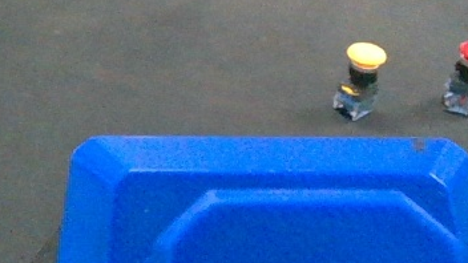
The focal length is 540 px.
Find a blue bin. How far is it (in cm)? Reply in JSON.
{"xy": [368, 261], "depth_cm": 6.3}
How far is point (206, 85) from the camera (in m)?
0.637
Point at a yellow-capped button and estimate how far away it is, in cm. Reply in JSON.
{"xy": [366, 56], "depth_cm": 55.0}
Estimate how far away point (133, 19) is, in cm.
78.1
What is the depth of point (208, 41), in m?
0.733
